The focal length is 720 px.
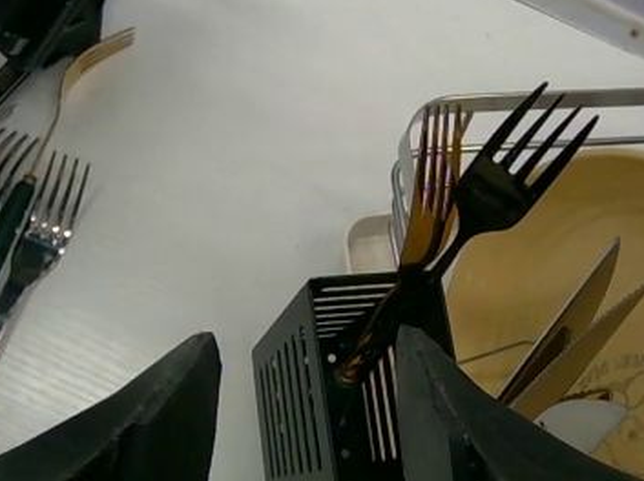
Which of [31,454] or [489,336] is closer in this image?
[31,454]

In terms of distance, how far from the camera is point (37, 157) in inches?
15.39

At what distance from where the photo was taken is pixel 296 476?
0.869 feet

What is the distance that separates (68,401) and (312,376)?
0.177 metres

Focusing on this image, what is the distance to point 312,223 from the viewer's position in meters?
0.409

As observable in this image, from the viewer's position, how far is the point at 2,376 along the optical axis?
356mm

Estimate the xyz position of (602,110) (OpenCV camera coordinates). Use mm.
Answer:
(183, -85, 467)

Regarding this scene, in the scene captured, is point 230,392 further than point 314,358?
Yes

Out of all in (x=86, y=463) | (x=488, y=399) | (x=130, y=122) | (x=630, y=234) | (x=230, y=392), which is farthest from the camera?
(x=130, y=122)

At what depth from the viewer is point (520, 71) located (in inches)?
18.42

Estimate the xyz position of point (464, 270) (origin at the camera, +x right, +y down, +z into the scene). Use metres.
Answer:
(0.063, 0.013, 0.317)

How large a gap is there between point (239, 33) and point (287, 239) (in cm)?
13.5

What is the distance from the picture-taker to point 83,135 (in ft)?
1.326

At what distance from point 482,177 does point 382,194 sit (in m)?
0.197

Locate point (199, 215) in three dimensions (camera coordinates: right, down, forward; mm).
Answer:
(-67, -13, 400)

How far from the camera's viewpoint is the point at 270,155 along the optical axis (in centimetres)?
41.9

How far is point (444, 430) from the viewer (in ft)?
0.297

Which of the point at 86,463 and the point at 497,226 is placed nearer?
the point at 86,463

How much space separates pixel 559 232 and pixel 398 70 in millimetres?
200

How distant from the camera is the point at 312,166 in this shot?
1.381 ft

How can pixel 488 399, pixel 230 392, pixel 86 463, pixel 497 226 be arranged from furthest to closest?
pixel 230 392 → pixel 497 226 → pixel 488 399 → pixel 86 463

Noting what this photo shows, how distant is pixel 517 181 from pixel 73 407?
0.814 feet

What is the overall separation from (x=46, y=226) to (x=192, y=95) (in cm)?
11.2
